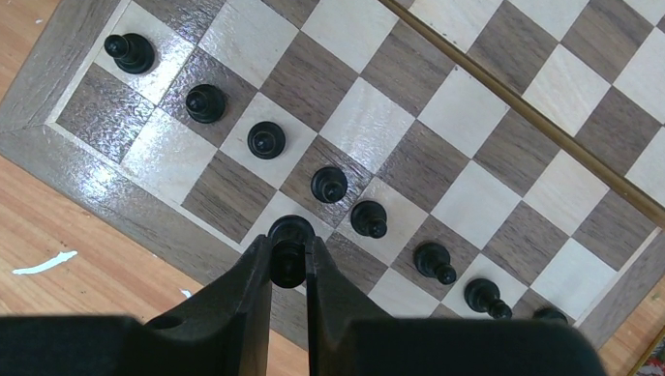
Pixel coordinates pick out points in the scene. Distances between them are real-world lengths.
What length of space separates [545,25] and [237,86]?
0.433 ft

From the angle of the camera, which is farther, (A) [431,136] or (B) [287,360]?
(B) [287,360]

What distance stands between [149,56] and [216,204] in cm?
6.6

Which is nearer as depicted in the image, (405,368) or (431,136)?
(405,368)

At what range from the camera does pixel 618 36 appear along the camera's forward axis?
0.606 ft

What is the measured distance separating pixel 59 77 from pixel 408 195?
15.5 centimetres

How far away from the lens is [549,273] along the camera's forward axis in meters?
0.199

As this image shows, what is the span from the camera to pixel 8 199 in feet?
0.631

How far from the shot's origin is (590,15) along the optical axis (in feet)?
0.598

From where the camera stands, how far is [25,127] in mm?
164

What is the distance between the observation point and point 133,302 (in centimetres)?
20.6

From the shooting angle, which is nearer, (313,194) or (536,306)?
(313,194)

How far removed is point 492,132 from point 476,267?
6.1 cm

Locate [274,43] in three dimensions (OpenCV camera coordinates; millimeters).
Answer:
(-24, -59, 169)

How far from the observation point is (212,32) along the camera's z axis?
0.545 feet

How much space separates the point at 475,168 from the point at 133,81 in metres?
0.150

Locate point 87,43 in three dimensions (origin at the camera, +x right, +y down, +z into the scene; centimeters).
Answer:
(-9.9, -5.9, 16.2)

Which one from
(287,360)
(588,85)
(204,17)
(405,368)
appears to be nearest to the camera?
(405,368)

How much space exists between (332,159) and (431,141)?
43 mm

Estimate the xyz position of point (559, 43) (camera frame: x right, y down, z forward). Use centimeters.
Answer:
(9.6, -6.2, 18.2)

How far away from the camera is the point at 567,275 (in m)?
0.200

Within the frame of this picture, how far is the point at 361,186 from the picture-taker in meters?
0.183

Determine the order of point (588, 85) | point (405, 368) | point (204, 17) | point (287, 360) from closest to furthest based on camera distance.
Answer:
point (405, 368), point (204, 17), point (588, 85), point (287, 360)
